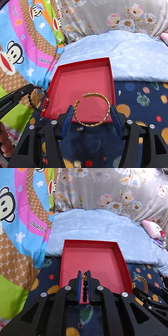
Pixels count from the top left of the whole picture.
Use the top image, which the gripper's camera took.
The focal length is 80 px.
Query: If you measured straight from the spot at pixel column 53, row 89 to the dark blue planet-print sheet @ column 149, row 109 with a ruler, what would you get?
[1] 79 centimetres
[2] 37 centimetres
Result: [2] 37 centimetres
Query: Report the depth value at the red tray @ column 112, row 82.
[1] 13 centimetres
[2] 24 centimetres
[3] 44 centimetres
Result: [2] 24 centimetres
Query: Could you figure out which of the spot at pixel column 102, row 42 and the dark blue planet-print sheet @ column 149, row 109 is farther away?
[1] the dark blue planet-print sheet @ column 149, row 109
[2] the spot at pixel column 102, row 42
Result: [2] the spot at pixel column 102, row 42
Query: How much distance lies between the pale blue quilt @ column 136, row 51 and the spot at pixel column 102, row 42, point to point?
[1] 105 centimetres
[2] 36 centimetres
[3] 21 centimetres
[4] 61 centimetres
Result: [2] 36 centimetres
Query: How much distance separates the camera from the pale blue quilt @ column 136, row 51?
[1] 156 centimetres
[2] 41 centimetres
[3] 21 centimetres
[4] 80 centimetres
Result: [2] 41 centimetres
Query: Using depth, how far is the red tray @ column 112, row 82 from the spot at pixel column 26, row 59?
[1] 116 centimetres
[2] 54 centimetres
[3] 25 centimetres
Result: [2] 54 centimetres
Query: Taking the spot at pixel column 53, row 89 as the closer one, how much farther is the spot at pixel column 109, row 43?
[1] 18 centimetres
[2] 28 centimetres
Result: [2] 28 centimetres
Query: If I drew a straight line from the spot at pixel column 157, row 58 to the spot at pixel column 42, row 34, how long would it be?
[1] 179 centimetres
[2] 360 centimetres
[3] 44 centimetres
[4] 89 centimetres
Result: [4] 89 centimetres
